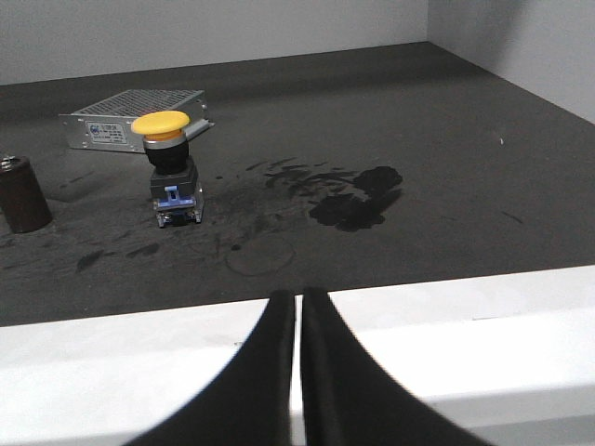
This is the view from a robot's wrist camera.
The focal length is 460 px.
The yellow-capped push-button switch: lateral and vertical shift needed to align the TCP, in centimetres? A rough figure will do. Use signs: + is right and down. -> -9, -1
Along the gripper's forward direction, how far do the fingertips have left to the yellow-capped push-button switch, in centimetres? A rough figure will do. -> 20
